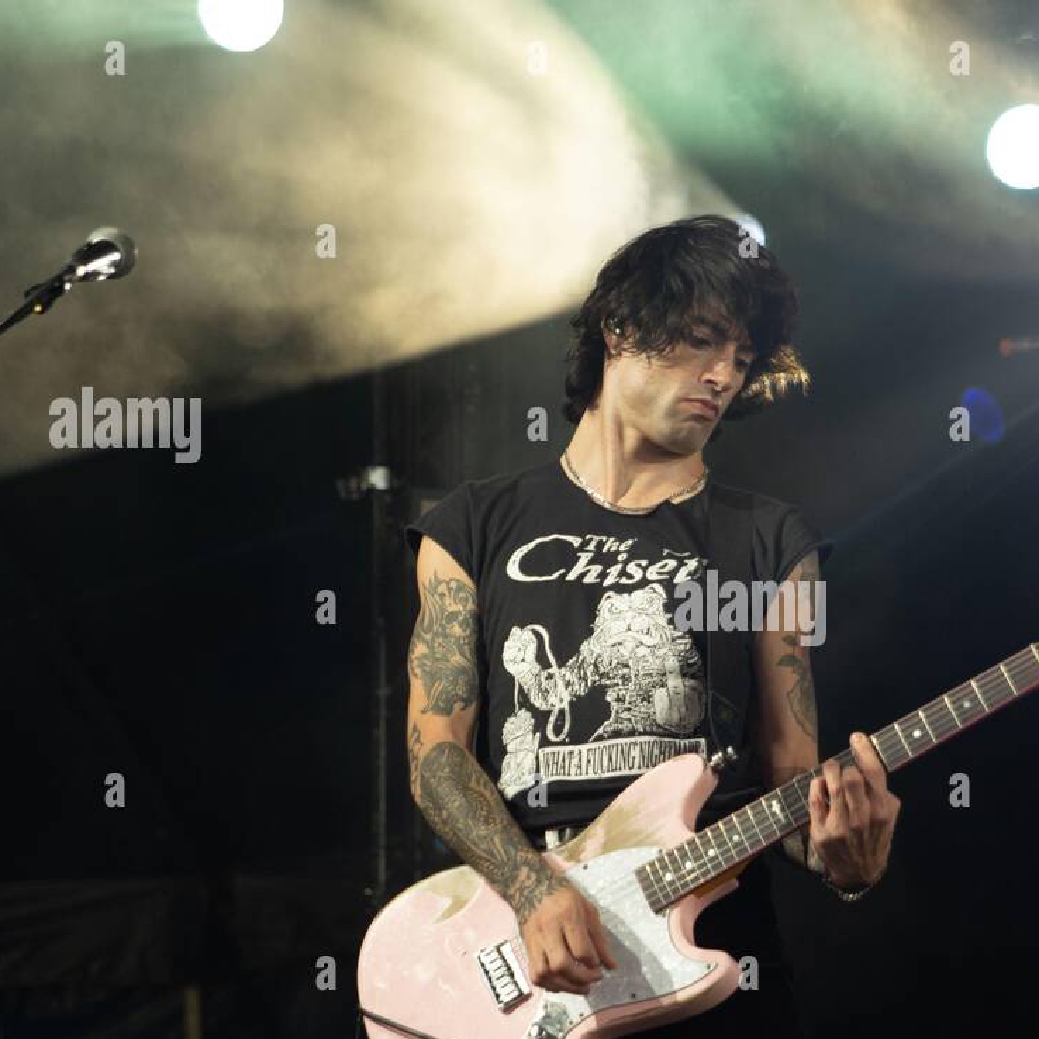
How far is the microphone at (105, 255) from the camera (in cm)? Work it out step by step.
Edges: (67, 260), (136, 260)
Physical size parallel to the image plane ≈ 13.1 cm
Size in pixels = 136 − 67 = 69 px
Focal length ≈ 1740 px
Distance = focal length × physical size / size in pixels = 1740 × 13.1 / 69 = 330.3 cm
